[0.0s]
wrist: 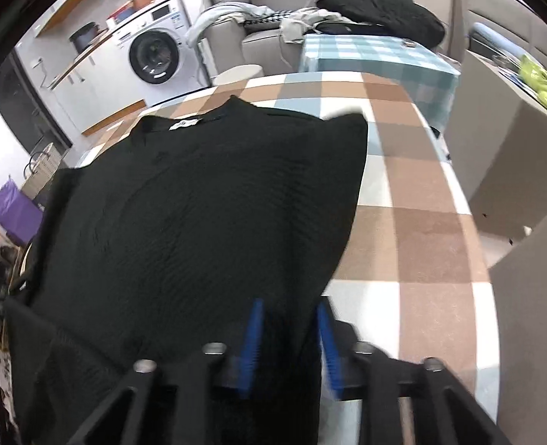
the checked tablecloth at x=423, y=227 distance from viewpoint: 6.5 inches.
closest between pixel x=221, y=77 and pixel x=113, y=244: Pixel x=113, y=244.
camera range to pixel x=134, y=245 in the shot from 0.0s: 7.6 inches.
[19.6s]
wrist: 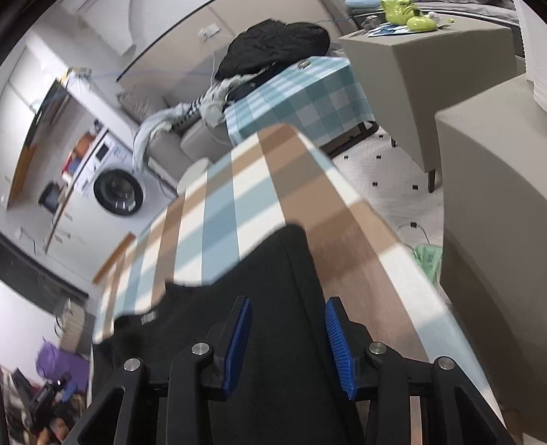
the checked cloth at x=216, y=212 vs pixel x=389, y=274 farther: The checked cloth at x=216, y=212.
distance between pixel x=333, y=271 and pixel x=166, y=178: 70.3 inches.
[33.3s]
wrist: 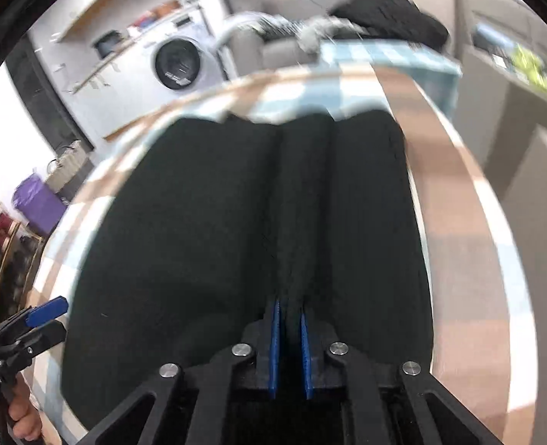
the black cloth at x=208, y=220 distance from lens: 6.2 inches.
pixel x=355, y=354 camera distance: 2.5 inches.
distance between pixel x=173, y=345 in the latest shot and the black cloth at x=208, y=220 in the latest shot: 3.3 inches.
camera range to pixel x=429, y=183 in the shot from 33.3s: 6.7 inches.
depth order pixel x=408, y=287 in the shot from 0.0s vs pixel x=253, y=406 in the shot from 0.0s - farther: Pixel x=408, y=287 in the shot from 0.0s.
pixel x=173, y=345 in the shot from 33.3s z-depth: 4.3 inches.
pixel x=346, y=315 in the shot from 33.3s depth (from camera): 4.2 inches.
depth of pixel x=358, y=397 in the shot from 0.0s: 2.4 inches.
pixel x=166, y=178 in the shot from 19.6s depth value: 66.7 inches.
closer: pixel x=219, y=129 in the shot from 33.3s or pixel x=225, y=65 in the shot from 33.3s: Pixel x=219, y=129 in the shot from 33.3s.
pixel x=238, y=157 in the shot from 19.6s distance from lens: 18.0 inches.
